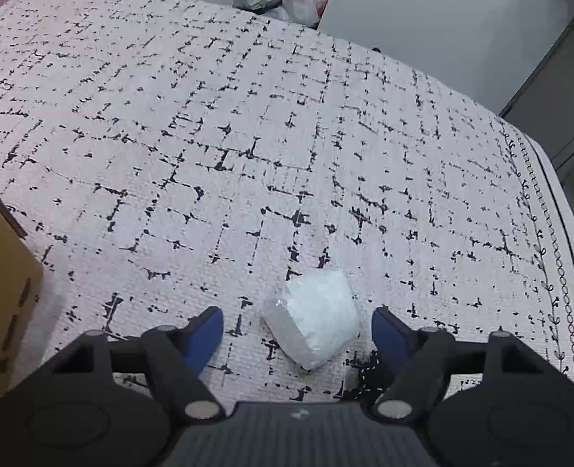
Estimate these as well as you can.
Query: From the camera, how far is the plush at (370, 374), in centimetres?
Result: About 16.1 centimetres
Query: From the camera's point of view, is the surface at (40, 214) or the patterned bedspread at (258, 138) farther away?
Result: The patterned bedspread at (258, 138)
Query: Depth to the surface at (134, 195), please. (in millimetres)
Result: About 180 millimetres
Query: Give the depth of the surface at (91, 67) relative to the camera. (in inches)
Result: About 9.3 inches
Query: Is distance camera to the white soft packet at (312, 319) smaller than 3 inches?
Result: No
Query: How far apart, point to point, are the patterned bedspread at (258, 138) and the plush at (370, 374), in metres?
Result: About 0.172 metres
